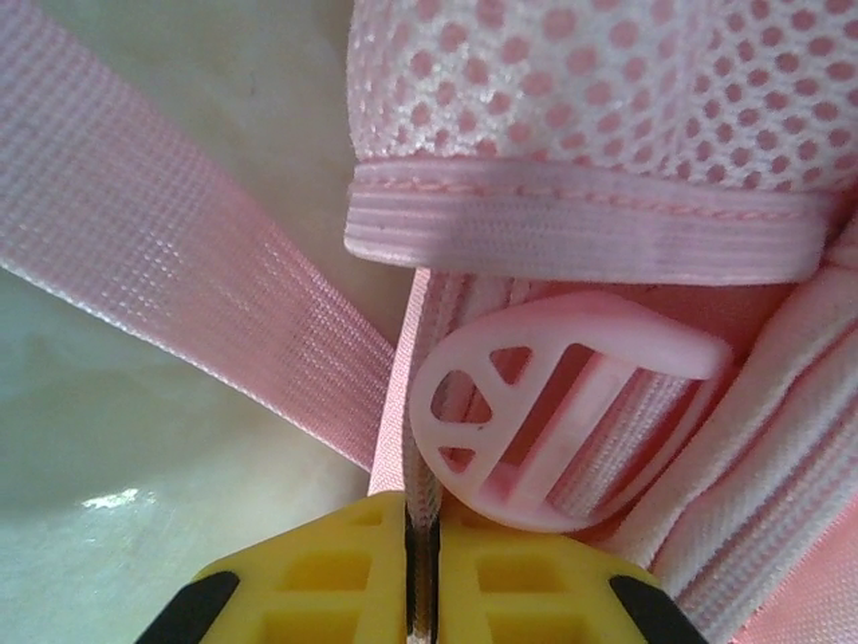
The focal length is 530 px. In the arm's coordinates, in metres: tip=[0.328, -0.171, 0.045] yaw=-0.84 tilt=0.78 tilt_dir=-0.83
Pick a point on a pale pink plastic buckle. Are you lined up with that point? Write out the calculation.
Pale pink plastic buckle: pixel (563, 416)
Going straight down, the gripper lands at: (352, 463)
Error right in the picture ≈ 0.000 m
Error up in the picture ≈ 0.035 m
Picture right, in the arm's axes = (cos(yaw), sin(yaw)) = (cos(-0.84), sin(-0.84)) = (0.667, -0.745)
Picture up, in the arm's axes = (-sin(yaw), cos(yaw)) = (0.745, 0.667)
Move = error right × picture right + error up × picture up = 0.000 × (0.667, -0.745) + 0.035 × (0.745, 0.667) = (0.026, 0.023) m
Goal = tip + move = (0.328, -0.171) + (0.026, 0.023) = (0.354, -0.148) m
Distance to move = √(0.026² + 0.023²) = 0.035 m
Lined up (within 0.02 m)? 0.035 ≥ 0.02, so no
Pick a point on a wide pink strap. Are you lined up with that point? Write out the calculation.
Wide pink strap: pixel (174, 255)
Going straight down, the gripper lands at: (352, 463)
Error right in the picture ≈ -0.022 m
Error up in the picture ≈ 0.047 m
Picture right, in the arm's axes = (cos(yaw), sin(yaw)) = (cos(-0.84), sin(-0.84)) = (0.667, -0.745)
Picture up, in the arm's axes = (-sin(yaw), cos(yaw)) = (0.745, 0.667)
Move = error right × picture right + error up × picture up = -0.022 × (0.667, -0.745) + 0.047 × (0.745, 0.667) = (0.020, 0.048) m
Goal = tip + move = (0.328, -0.171) + (0.020, 0.048) = (0.348, -0.123) m
Distance to move = √(0.020² + 0.048²) = 0.052 m
Lined up (within 0.02 m)? 0.052 ≥ 0.02, so no
